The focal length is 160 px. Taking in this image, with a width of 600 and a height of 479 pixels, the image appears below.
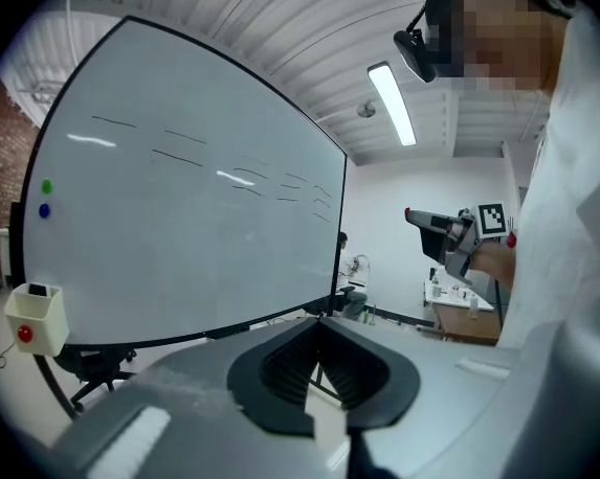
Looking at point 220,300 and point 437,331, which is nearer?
point 220,300

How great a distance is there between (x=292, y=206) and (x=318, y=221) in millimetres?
187

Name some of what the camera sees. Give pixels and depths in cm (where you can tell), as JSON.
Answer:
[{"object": "whiteboard", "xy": [182, 218], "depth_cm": 36.4}, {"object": "green magnet", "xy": [47, 186]}, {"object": "red button", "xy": [25, 334]}, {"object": "blue magnet", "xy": [45, 210]}]

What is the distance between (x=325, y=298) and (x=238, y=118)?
0.957 m

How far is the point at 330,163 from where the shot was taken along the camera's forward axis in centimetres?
80.6

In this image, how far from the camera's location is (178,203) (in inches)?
13.80

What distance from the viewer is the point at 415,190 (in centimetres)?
199.7

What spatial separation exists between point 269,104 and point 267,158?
232mm

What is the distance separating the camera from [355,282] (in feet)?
7.399

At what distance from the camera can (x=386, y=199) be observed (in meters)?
2.283

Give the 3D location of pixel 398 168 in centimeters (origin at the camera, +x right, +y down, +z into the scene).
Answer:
(160.5, -116.3, 217.4)

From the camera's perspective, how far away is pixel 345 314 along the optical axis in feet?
6.370

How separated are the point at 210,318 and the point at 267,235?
34.1cm

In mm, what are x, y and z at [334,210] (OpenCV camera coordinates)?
(197, -165, 876)

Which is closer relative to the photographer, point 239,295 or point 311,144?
point 239,295

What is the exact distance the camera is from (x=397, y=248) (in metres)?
2.129

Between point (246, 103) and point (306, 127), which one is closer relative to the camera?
point (246, 103)

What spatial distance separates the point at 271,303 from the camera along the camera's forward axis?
62.8 cm
